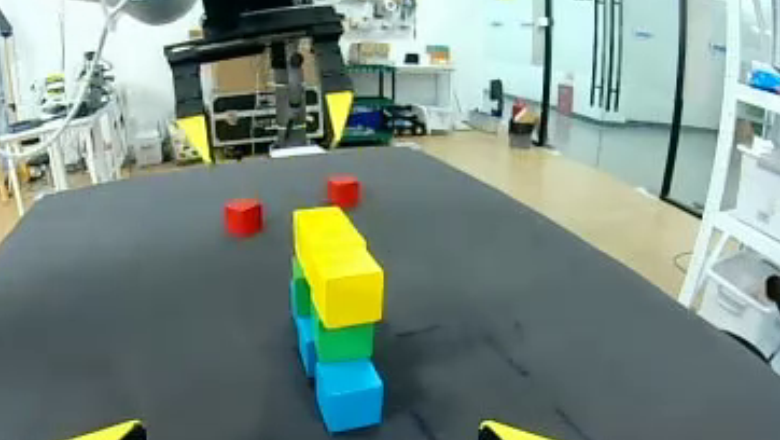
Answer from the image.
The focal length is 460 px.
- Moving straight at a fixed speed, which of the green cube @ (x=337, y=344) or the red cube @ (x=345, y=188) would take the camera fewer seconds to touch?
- the green cube
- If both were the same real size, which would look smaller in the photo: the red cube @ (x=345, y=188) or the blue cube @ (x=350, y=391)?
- the red cube
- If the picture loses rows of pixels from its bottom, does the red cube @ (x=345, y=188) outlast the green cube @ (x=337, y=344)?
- yes
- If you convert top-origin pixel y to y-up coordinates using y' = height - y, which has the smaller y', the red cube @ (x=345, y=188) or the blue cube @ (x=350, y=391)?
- the blue cube
